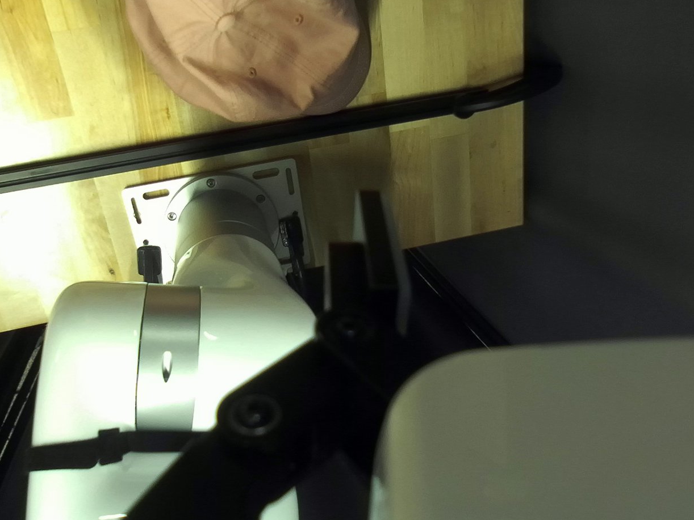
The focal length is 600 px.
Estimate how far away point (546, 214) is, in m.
0.709
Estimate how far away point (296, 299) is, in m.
0.401
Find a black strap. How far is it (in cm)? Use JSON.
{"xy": [93, 446], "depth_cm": 34.7}
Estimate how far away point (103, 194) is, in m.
0.641
